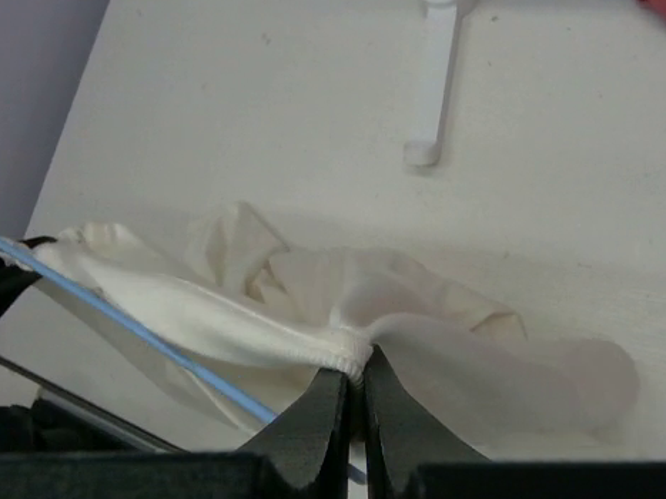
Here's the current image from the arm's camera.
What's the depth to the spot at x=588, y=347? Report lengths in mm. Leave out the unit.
421
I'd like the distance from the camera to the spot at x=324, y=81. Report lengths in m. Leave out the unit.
0.611
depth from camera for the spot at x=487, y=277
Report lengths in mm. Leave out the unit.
477
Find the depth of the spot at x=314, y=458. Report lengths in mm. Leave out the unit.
74
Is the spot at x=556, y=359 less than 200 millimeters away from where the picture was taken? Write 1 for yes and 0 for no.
0
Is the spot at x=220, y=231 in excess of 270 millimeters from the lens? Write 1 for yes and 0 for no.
1
